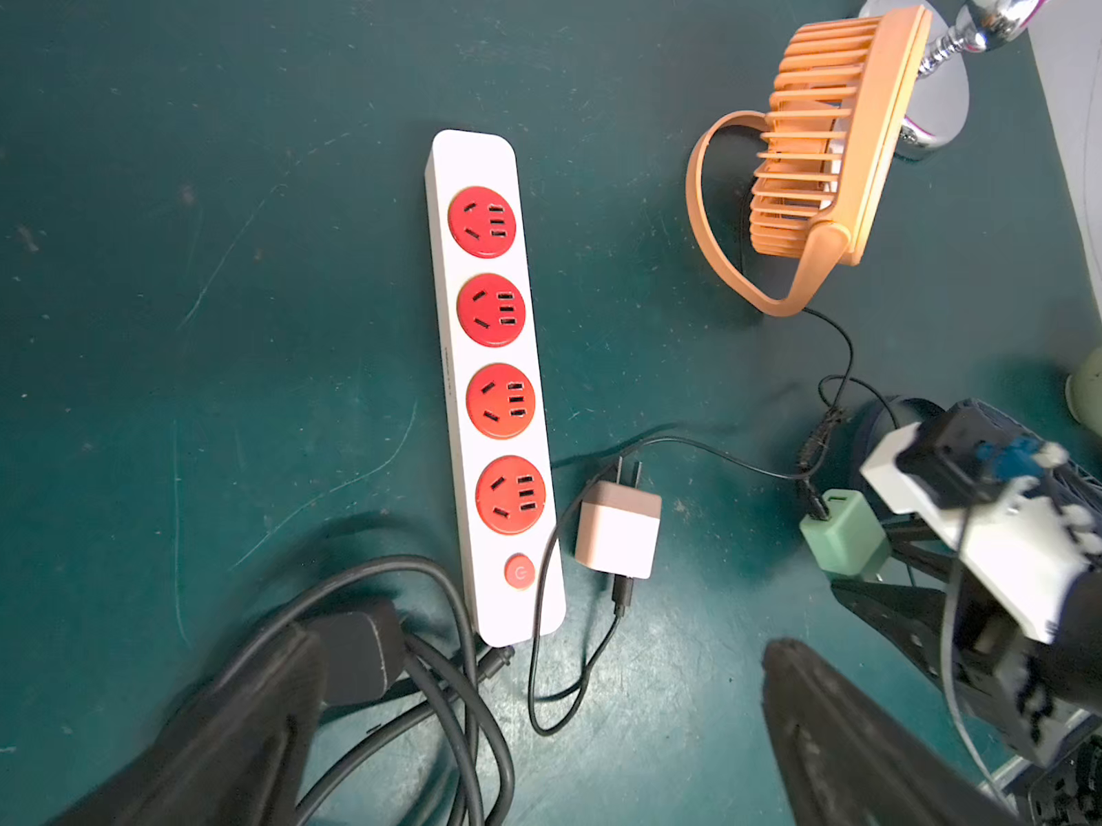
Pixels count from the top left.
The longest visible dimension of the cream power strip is 24.4 centimetres.
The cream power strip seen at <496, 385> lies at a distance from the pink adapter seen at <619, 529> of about 10.0 centimetres.
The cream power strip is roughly 4.9 centimetres across.
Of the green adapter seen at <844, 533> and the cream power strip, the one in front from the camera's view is the cream power strip.
